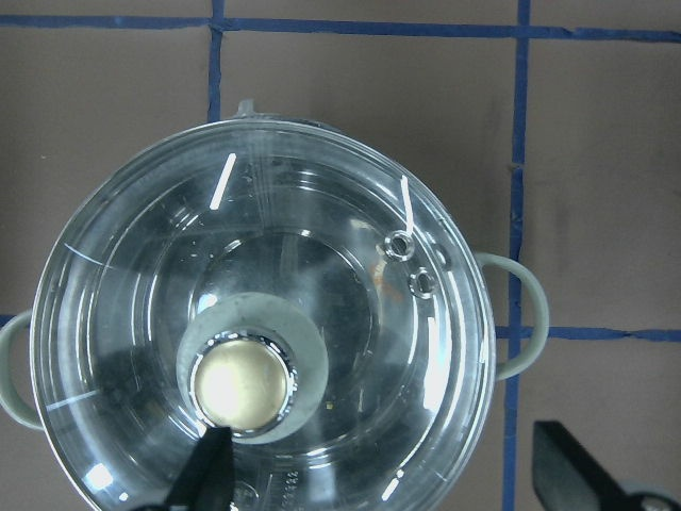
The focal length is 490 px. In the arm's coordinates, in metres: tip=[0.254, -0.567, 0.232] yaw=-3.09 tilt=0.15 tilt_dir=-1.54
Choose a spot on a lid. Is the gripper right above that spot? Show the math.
Lid: at (263, 281)
Going straight down, the gripper lands at: (360, 346)
Offset right in the picture ≈ -0.069 m
Offset up in the picture ≈ 0.048 m
Picture right, in the arm's axes = (cos(yaw), sin(yaw)) = (cos(-3.09), sin(-3.09)) = (-0.999, -0.052)
Picture up, in the arm's axes = (-sin(yaw), cos(yaw)) = (0.052, -0.999)
Move = offset right × picture right + offset up × picture up = -0.069 × (-0.999, -0.052) + 0.048 × (0.052, -0.999) = (0.071, -0.044) m
Goal = tip + move = (0.254, -0.567) + (0.071, -0.044) = (0.325, -0.611) m
Distance to move = √(0.071² + (-0.044)²) = 0.084 m
Lined up (within 0.02 m)? 0.084 ≥ 0.02, so no
